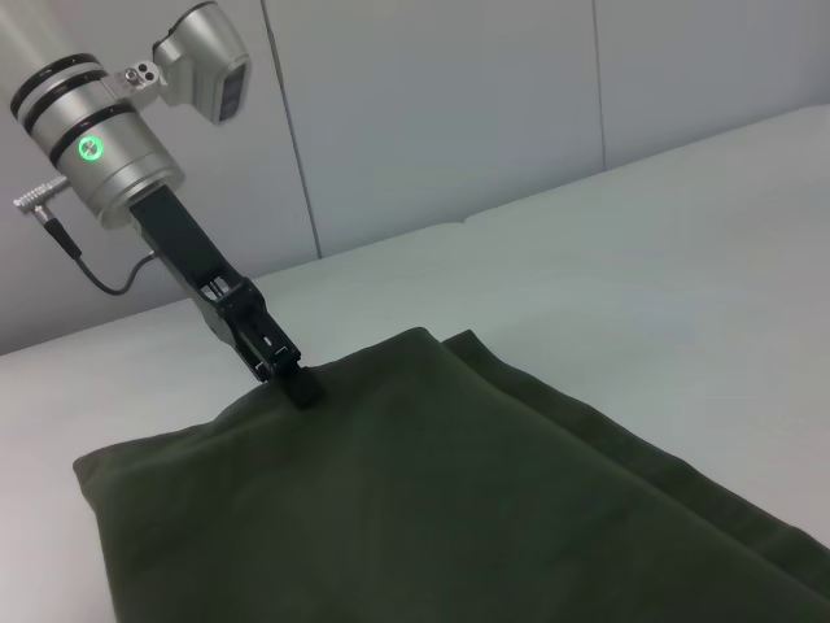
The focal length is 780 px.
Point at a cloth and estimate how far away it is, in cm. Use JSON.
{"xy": [448, 489], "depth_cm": 38.6}
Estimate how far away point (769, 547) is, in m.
0.318
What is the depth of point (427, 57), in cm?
83.2
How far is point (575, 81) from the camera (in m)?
0.920
